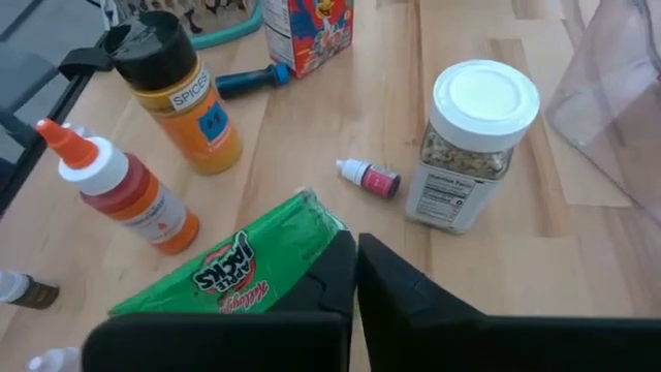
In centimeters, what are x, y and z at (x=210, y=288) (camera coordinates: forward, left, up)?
(10.1, 3.5, -3.0)

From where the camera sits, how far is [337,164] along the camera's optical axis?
0.845 feet

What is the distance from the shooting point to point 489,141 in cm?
13.7

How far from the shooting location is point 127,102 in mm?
317

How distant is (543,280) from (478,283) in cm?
4.0

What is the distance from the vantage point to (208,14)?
33.6cm

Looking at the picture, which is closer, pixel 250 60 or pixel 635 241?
pixel 635 241

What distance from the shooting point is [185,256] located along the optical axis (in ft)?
0.78

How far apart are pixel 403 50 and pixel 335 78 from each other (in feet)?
0.24

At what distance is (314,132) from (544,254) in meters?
0.19

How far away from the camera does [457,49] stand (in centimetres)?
31.3

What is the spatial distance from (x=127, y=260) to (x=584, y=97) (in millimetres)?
365

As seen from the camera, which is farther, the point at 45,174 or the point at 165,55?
the point at 45,174

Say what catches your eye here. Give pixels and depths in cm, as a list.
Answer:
- white-capped jar [470,145]: 14.2 cm
- orange spice bottle [186,93]: 20.1 cm
- red squeeze bottle [114,191]: 17.1 cm
- small dropper bottle [369,178]: 23.8 cm

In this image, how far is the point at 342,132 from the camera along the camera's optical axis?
27.7cm

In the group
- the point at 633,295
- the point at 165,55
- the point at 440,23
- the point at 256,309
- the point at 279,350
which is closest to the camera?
the point at 279,350

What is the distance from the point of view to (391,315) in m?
0.07

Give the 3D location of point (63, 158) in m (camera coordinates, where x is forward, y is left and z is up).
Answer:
(0.155, 0.123, 0.014)
